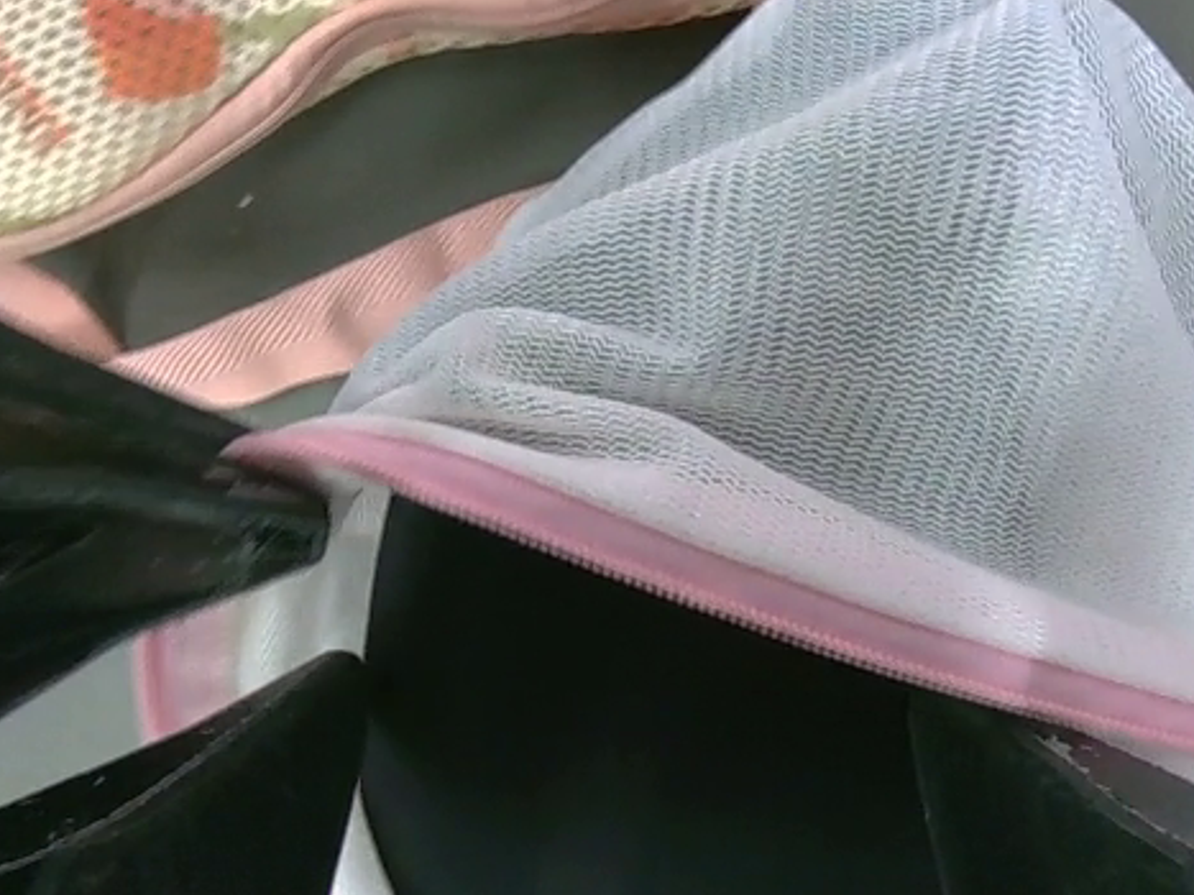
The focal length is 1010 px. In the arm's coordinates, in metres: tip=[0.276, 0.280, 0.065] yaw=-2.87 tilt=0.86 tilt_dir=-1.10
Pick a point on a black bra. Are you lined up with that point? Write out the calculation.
Black bra: at (660, 786)
Going straight down, the gripper lands at: (634, 671)
Gap right in the image ≈ 0.005 m
Gap up in the image ≈ -0.016 m
Image right, in the arm's axes = (cos(yaw), sin(yaw)) = (cos(-2.87), sin(-2.87)) = (-0.963, -0.268)
Image up, in the arm's axes = (-sin(yaw), cos(yaw)) = (0.268, -0.963)
Move = gap right · image right + gap up · image up = 0.005 · (-0.963, -0.268) + (-0.016) · (0.268, -0.963) = (-0.009, 0.014) m
Goal = tip + move = (0.276, 0.280) + (-0.009, 0.014) = (0.267, 0.294) m
Distance to move = √((-0.009)² + 0.014²) = 0.017 m
Lined up (within 0.02 m)? 0.017 < 0.02, so yes
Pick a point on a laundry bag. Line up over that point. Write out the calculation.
Laundry bag: at (942, 349)
Going straight down, the gripper lands at: (634, 671)
Gap right in the image ≈ 0.042 m
Gap up in the image ≈ 0.043 m
Image right, in the arm's axes = (cos(yaw), sin(yaw)) = (cos(-2.87), sin(-2.87)) = (-0.963, -0.268)
Image up, in the arm's axes = (-sin(yaw), cos(yaw)) = (0.268, -0.963)
Move = gap right · image right + gap up · image up = 0.042 · (-0.963, -0.268) + 0.043 · (0.268, -0.963) = (-0.029, -0.053) m
Goal = tip + move = (0.276, 0.280) + (-0.029, -0.053) = (0.247, 0.227) m
Distance to move = √((-0.029)² + (-0.053)²) = 0.060 m
Lined up before moving (within 0.02 m)? 0.060 ≥ 0.02, so no
